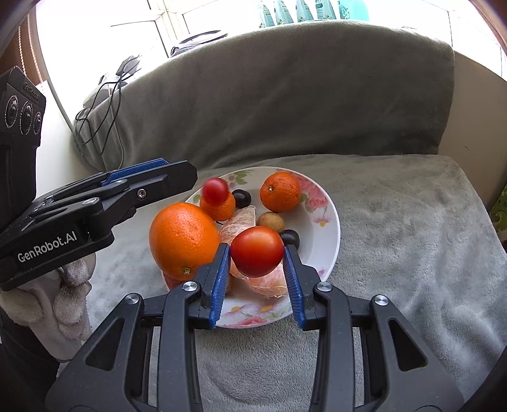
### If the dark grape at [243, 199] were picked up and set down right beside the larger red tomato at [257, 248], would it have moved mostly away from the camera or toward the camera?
Toward the camera.

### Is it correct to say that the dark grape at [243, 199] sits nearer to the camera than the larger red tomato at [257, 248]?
No.

